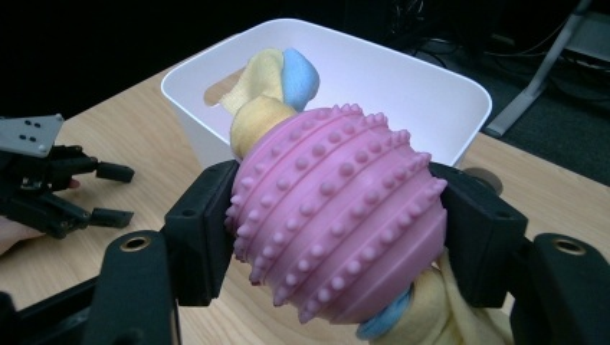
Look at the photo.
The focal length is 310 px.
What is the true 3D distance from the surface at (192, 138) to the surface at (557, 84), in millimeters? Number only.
1845

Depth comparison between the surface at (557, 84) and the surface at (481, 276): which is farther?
surface at (557, 84)

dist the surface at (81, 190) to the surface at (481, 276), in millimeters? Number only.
471

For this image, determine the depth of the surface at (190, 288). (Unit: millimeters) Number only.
72

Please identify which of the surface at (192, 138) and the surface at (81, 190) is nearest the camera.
surface at (192, 138)

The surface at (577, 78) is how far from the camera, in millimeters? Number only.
1523

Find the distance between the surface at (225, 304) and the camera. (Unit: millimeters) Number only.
300

